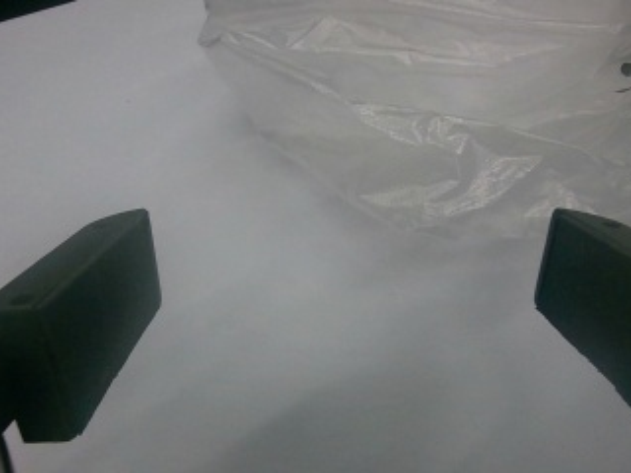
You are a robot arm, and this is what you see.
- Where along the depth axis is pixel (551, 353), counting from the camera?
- 13 centimeters
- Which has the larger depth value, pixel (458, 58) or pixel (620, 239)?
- Pixel (458, 58)
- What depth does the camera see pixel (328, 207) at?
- 18 centimeters
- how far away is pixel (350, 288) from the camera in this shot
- 15 centimeters
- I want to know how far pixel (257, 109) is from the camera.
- 17 centimeters
